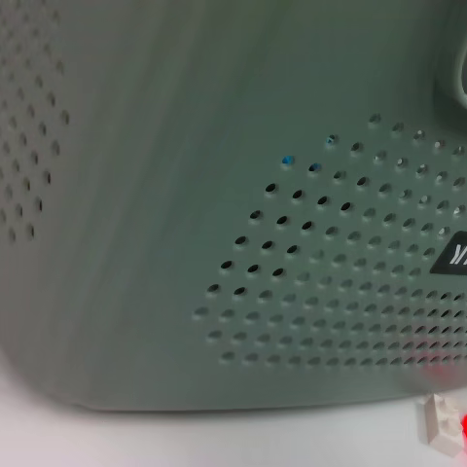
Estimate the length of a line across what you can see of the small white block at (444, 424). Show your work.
Physical span ~ 1.9 cm
Edge pixels: (426, 427), (460, 423)
Span in the image = sqrt((460 - 426)**2 + (427 - 423)**2) = 34 px
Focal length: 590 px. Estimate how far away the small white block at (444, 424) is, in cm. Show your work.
Depth = focal length * physical span / span in the image = 590 * 1.9 / 34 = 33.0 cm
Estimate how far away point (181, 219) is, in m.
0.168
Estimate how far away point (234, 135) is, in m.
0.157
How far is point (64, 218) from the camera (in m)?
0.175
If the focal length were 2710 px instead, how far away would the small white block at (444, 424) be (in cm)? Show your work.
Depth = focal length * physical span / span in the image = 2710 * 1.9 / 34 = 151.4 cm
